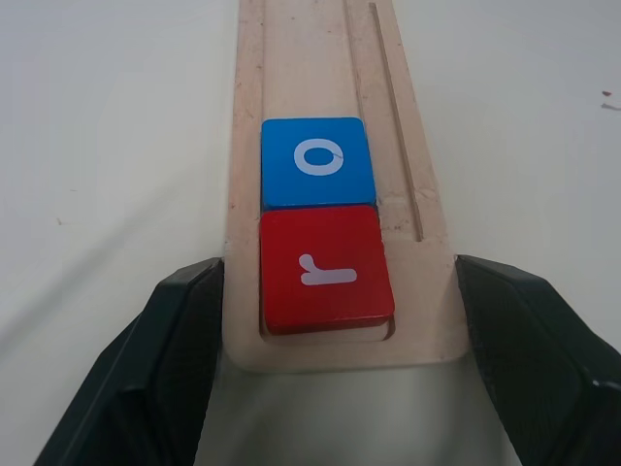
measured depth of the surface at [308, 385]	0.09 m.
line length the surface at [149, 326] to the surface at [318, 51]	0.12 m.
camera range to the surface at [284, 119]	0.12 m.
